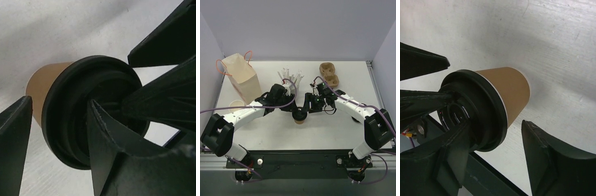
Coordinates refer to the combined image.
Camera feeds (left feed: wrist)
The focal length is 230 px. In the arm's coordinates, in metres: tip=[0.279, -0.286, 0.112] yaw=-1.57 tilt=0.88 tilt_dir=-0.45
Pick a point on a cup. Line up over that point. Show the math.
Cup: at (44, 83)
Where the gripper would land: (56, 102)
Error right in the image ≈ 0.008 m (as if seen from straight overhead; perspective puts the point's pixel left of the landing spot)
Error up in the image ≈ 0.006 m
Image right, in the arm's axes = (cos(yaw), sin(yaw)) = (cos(-1.57), sin(-1.57)) = (0.001, -1.000)
Image up, in the arm's axes = (-sin(yaw), cos(yaw)) = (1.000, 0.001)
Move = error right · image right + error up · image up = 0.008 · (0.001, -1.000) + 0.006 · (1.000, 0.001) = (0.006, -0.008) m
Goal = tip + move = (0.279, -0.286) + (0.006, -0.008) = (0.285, -0.294) m
Length of the move = √(0.006² + (-0.008)²) = 0.010 m
Lined up to begin with (within 0.02 m)? 0.010 < 0.02, so yes
